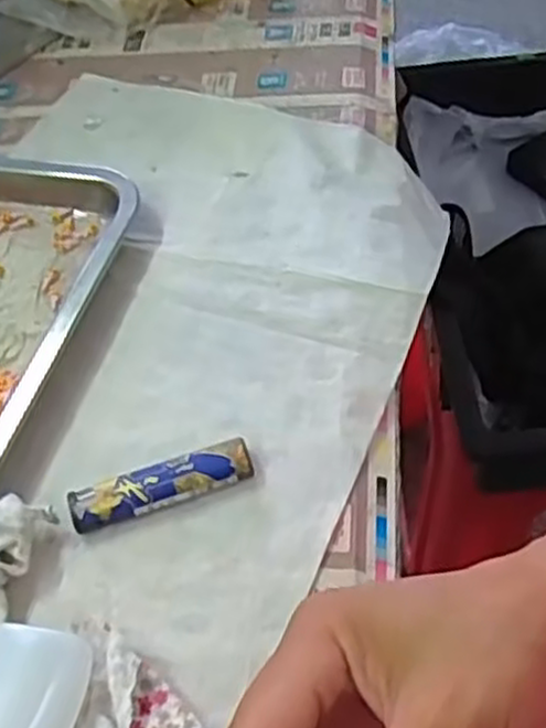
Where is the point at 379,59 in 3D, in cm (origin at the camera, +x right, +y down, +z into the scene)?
(7.5, -21.3, 57.7)

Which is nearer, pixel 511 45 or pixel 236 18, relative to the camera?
pixel 236 18

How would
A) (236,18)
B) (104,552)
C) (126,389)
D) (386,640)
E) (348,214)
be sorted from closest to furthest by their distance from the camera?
1. (386,640)
2. (104,552)
3. (126,389)
4. (348,214)
5. (236,18)

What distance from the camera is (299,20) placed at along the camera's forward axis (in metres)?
0.604

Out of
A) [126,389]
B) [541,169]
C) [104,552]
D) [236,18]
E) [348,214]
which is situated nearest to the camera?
[104,552]

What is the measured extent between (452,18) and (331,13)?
50.91 inches

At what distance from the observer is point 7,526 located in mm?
351

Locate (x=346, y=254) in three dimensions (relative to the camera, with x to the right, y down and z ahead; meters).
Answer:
(0.040, -0.059, 0.447)

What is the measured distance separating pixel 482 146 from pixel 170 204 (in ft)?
1.451

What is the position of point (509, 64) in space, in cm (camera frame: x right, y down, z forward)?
(22.8, -28.9, 79.3)

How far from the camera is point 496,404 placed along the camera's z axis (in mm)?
634

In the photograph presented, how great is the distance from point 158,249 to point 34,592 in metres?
0.202

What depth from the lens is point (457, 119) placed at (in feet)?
2.639

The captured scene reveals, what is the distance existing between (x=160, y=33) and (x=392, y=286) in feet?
1.021

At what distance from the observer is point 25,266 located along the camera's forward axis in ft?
1.557

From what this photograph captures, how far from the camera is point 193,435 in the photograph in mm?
393

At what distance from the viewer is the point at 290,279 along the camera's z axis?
0.443 m

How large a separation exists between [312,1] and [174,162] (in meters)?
0.199

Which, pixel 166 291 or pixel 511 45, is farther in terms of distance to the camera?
pixel 511 45

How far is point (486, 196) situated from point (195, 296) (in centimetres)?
44.7

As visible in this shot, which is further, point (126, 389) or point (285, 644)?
point (126, 389)

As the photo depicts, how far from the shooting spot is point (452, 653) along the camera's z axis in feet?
0.761

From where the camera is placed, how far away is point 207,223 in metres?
0.482
